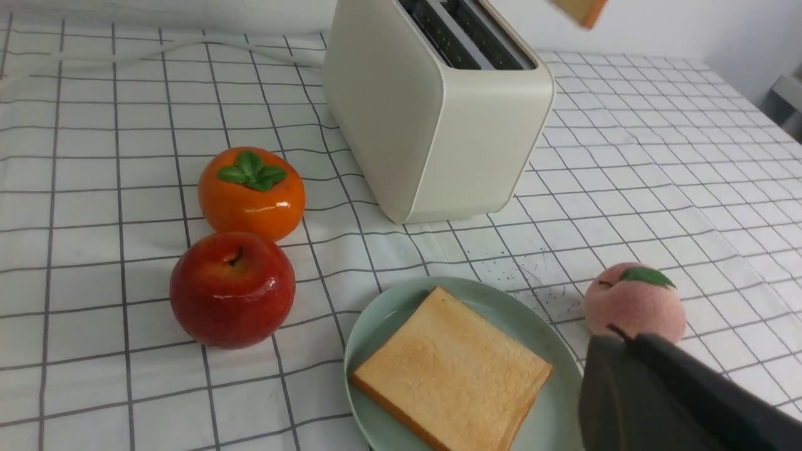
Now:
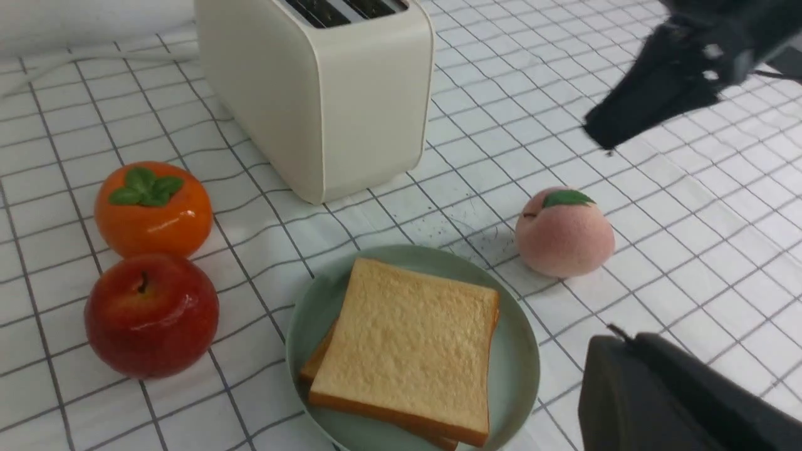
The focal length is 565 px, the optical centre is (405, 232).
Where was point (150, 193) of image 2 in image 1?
[254, 177]
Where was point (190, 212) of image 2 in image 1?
[286, 203]
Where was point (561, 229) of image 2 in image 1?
[636, 304]
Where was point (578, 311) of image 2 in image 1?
hidden
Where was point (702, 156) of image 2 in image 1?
[782, 268]
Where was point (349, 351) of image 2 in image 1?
[405, 370]
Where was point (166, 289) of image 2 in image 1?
[255, 266]
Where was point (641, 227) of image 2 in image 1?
[709, 321]
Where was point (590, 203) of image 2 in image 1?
[670, 286]
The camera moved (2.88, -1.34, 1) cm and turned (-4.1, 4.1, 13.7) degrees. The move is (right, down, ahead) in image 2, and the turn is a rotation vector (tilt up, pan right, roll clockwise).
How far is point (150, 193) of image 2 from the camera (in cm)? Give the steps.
In image 1: (254, 177)
Lens distortion: small
With the camera's turn undone = (254, 177) rotated by (4.1, -4.1, -13.7) degrees = (195, 178)
Shift in x = 195 - 150 = 45 px
Pixels from centre = 195 - 405 = -210 px
Depth = (focal length × move right - pixels from centre × move ahead) / shift = (565 × 2.88 - (-210) × 1) / 45 = (1627.2 - (-210)) / 45 = 1837.2 / 45 = 40.8 cm
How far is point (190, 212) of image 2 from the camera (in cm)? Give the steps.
In image 1: (286, 203)
Lens distortion: small
With the camera's turn undone = (286, 203) rotated by (4.1, -4.1, -13.7) degrees = (234, 196)
Shift in x = 234 - 190 = 44 px
Pixels from centre = 234 - 405 = -171 px
Depth = (focal length × move right - pixels from centre × move ahead) / shift = (565 × 2.88 - (-171) × 1) / 44 = (1627.2 - (-171)) / 44 = 1798.2 / 44 = 40.9 cm
